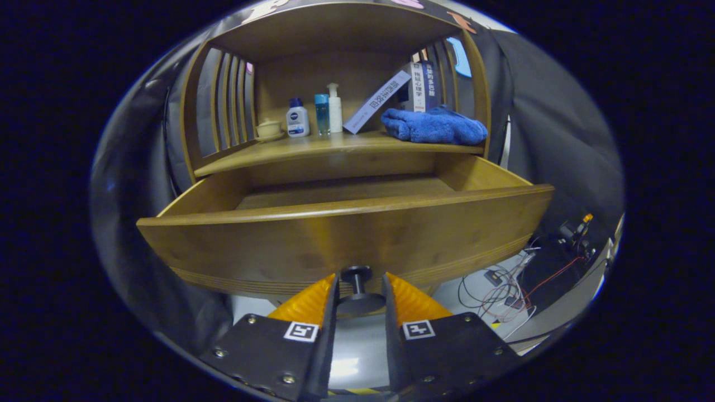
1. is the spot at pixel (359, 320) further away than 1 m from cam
no
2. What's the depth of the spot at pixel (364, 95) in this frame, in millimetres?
approximately 494 mm
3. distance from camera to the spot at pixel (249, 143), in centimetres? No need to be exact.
approximately 43 cm
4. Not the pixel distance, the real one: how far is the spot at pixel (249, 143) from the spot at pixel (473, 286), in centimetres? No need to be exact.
approximately 119 cm
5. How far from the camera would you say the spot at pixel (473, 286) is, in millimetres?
approximately 747 mm
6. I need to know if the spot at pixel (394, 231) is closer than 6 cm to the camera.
no
